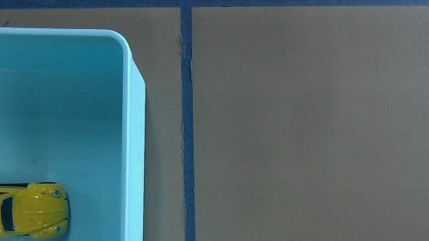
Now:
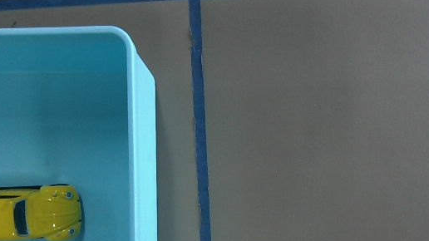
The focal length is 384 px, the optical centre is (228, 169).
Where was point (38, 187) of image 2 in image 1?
[25, 184]
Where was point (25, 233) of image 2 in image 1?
[11, 229]
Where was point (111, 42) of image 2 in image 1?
[108, 46]
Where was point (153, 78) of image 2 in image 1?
[144, 81]
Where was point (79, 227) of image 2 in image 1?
[65, 225]
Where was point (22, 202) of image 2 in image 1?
[10, 199]
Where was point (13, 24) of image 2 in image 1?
[6, 23]
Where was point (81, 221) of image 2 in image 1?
[67, 219]
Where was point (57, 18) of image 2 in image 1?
[50, 19]
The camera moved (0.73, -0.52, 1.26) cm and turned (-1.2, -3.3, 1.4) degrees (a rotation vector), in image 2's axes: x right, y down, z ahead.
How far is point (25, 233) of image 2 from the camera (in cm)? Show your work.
In image 1: (11, 229)
Lens distortion: small
Without the rotation = (11, 229) rotated by (1.2, 3.3, -1.4) degrees = (41, 224)
Parallax in x = 41 - 25 = 16 px
Pixels from centre = 41 - 228 = -187 px
Depth = (focal length · move right - pixels from centre · move ahead) / parallax = (384 · 0.73 - (-187) · 1.26) / 16 = (280.32 - (-235.62)) / 16 = 515.94 / 16 = 32.2 cm
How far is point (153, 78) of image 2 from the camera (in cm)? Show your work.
In image 1: (144, 81)
Lens distortion: small
Without the rotation = (144, 81) rotated by (1.2, 3.3, -1.4) degrees = (164, 75)
Parallax in x = 164 - 153 = 11 px
Pixels from centre = 164 - 228 = -64 px
Depth = (focal length · move right - pixels from centre · move ahead) / parallax = (384 · 0.73 - (-64) · 1.26) / 11 = (280.32 - (-80.64)) / 11 = 360.96 / 11 = 32.8 cm
